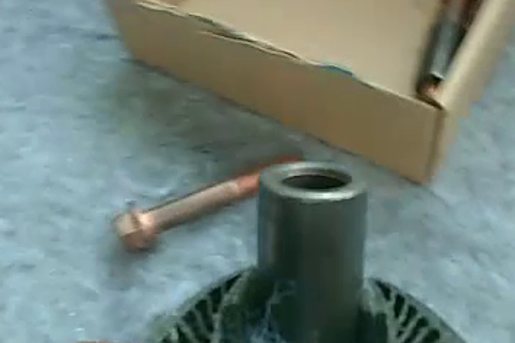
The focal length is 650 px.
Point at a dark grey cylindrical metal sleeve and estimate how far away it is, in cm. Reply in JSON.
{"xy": [310, 201], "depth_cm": 9.9}
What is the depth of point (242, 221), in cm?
25.2
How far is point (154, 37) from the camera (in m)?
0.27
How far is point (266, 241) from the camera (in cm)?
10.4
